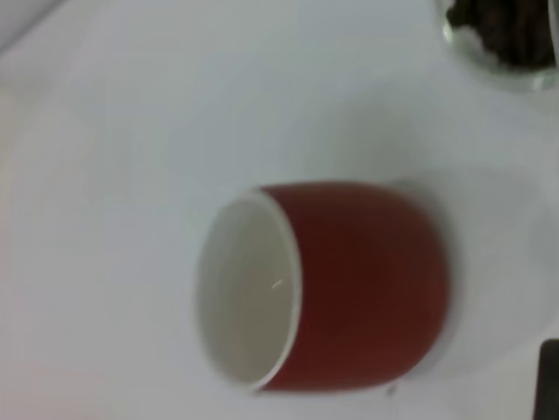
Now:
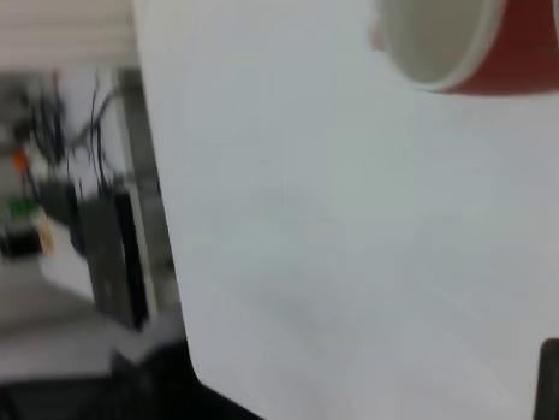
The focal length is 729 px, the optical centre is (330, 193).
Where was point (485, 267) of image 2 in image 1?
out of view
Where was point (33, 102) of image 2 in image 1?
out of view
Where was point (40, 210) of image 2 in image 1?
out of view
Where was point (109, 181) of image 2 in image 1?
out of view
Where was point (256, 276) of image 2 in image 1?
out of view
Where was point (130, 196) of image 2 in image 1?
out of view
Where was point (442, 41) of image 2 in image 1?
[259, 340]
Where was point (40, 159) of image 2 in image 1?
out of view
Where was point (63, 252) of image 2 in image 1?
out of view
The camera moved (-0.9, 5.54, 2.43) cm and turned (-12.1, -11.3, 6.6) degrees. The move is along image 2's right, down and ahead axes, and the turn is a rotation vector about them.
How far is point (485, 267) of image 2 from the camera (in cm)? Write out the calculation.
Same point in image 1: out of view, so can't triangulate
Depth ≈ 40.3 cm
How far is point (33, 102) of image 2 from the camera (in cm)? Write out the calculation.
Same point in image 1: out of view, so can't triangulate
Depth ≈ 193.7 cm
